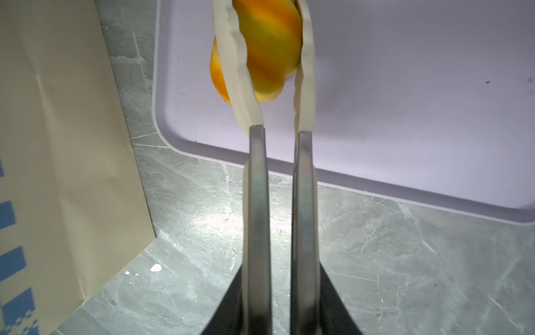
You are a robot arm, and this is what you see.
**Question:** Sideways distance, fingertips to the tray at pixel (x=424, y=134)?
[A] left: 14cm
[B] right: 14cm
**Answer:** B

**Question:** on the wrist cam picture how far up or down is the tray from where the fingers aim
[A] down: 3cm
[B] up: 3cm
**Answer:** B

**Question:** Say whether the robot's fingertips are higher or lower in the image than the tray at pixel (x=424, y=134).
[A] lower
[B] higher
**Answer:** A

